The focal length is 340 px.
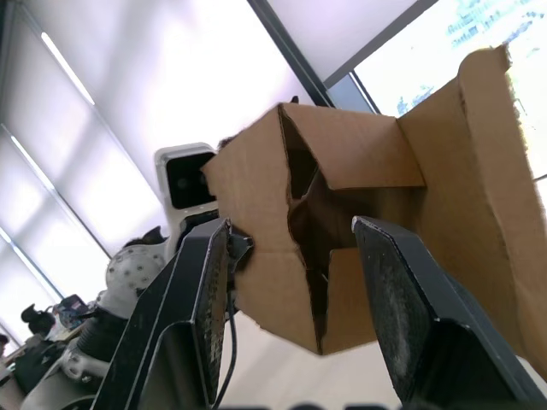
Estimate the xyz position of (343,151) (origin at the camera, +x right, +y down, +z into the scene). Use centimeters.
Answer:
(2.2, -1.7, 10.8)

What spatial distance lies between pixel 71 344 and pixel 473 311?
341 millimetres

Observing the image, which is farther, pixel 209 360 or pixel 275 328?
pixel 275 328

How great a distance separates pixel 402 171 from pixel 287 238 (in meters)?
0.045

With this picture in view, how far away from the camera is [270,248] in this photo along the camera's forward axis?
4.71 inches

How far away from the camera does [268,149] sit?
11.2cm

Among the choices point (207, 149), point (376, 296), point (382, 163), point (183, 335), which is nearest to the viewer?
point (183, 335)

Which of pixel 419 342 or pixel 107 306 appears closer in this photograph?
pixel 419 342

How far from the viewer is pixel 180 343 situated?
0.061 m

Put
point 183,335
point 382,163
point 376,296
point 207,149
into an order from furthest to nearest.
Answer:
point 207,149
point 382,163
point 376,296
point 183,335

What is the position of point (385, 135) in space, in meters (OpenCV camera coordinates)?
(0.039, -0.025, 0.118)

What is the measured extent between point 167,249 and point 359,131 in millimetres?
185

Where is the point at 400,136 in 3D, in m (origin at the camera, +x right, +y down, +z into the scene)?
(0.046, -0.025, 0.121)

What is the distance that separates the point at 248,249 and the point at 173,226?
12.1cm

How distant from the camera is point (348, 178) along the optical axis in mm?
105

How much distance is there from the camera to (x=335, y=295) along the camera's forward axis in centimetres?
10.6

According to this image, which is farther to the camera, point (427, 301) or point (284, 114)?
point (284, 114)

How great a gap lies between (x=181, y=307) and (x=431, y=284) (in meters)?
0.047

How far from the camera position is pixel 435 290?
63 mm

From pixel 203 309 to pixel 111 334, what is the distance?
0.272m

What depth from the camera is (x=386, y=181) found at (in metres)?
0.110

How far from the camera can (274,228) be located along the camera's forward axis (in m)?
0.115

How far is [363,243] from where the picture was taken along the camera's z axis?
93mm
